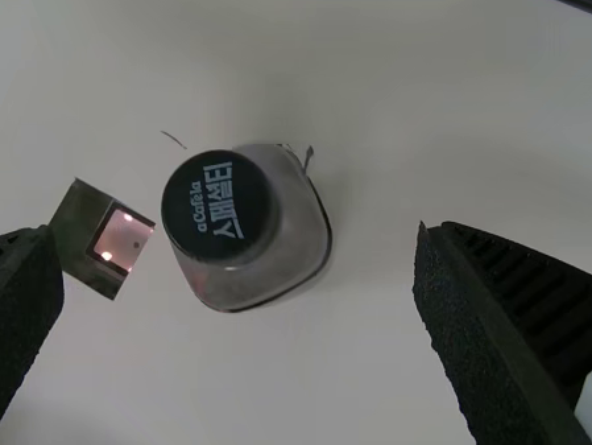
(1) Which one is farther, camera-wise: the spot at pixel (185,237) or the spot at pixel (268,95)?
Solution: the spot at pixel (268,95)
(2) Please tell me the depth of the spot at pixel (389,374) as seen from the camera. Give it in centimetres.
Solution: 31.6 centimetres
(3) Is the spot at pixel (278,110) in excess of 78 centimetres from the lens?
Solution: no
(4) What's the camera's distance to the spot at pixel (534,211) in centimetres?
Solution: 32.2 centimetres
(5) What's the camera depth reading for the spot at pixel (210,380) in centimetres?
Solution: 32.6 centimetres
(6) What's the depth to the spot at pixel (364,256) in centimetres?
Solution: 32.8 centimetres
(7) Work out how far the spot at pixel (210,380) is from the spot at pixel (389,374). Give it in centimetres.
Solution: 11.1 centimetres
